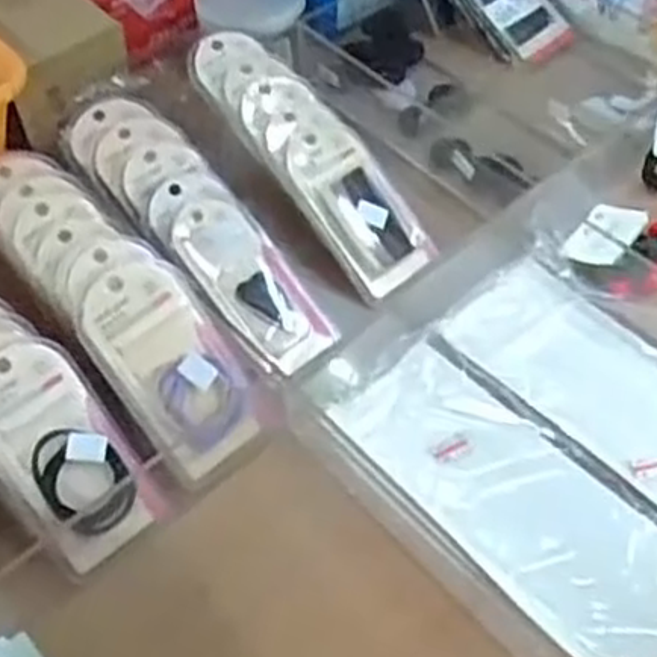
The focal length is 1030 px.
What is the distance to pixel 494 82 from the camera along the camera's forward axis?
0.893 m

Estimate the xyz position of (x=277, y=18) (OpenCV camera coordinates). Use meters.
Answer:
(-0.044, -0.268, 0.879)

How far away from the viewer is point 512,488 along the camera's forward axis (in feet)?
2.175

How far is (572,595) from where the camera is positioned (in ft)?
2.004

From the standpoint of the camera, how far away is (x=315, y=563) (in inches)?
25.35

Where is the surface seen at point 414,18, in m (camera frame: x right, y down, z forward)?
(0.077, -0.280, 0.913)

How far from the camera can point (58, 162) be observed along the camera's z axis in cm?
80.1

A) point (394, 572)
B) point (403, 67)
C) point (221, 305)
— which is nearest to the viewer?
point (394, 572)

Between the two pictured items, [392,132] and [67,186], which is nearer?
[67,186]

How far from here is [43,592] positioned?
632 millimetres

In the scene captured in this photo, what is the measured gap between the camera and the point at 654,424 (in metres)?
0.671

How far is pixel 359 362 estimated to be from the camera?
0.717 metres

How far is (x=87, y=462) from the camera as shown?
0.642 m

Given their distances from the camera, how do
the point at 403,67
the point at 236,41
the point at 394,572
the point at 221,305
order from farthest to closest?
1. the point at 403,67
2. the point at 236,41
3. the point at 221,305
4. the point at 394,572

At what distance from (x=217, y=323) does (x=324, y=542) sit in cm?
15.5

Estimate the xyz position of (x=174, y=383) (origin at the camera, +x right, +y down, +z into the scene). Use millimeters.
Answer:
(-95, 34, 653)

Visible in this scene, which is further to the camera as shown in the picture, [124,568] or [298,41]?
[298,41]

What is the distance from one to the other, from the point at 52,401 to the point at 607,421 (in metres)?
0.353

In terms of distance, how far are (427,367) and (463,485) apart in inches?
3.54

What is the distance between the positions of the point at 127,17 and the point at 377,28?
23.0cm

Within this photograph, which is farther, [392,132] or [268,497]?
[392,132]

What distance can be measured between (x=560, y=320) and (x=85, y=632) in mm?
373

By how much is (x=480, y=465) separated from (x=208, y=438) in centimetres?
17.6
